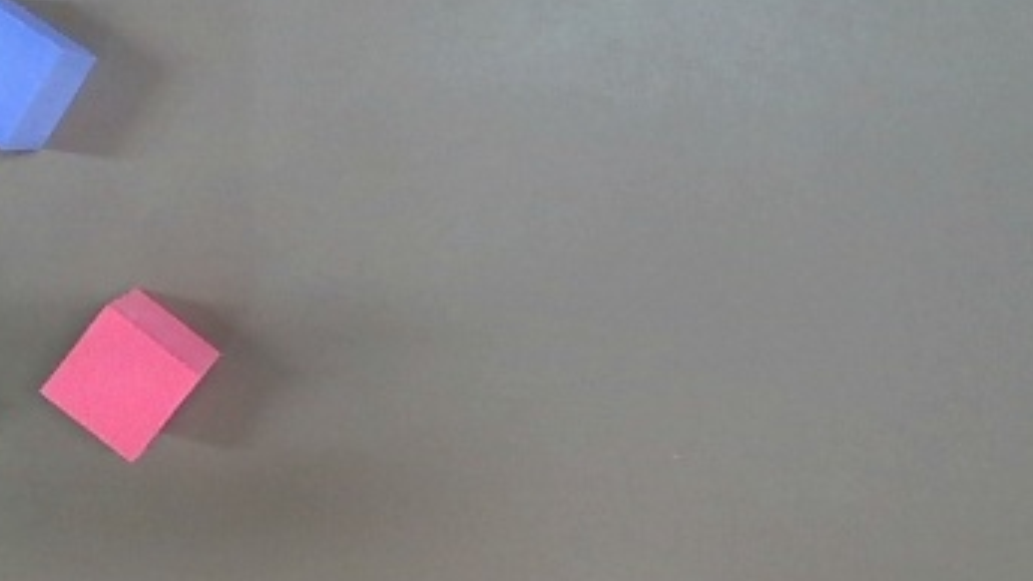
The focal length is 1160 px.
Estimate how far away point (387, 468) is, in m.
0.663
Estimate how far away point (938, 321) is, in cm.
64.9
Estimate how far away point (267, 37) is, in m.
0.623
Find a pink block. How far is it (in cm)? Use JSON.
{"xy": [139, 360], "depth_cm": 59.1}
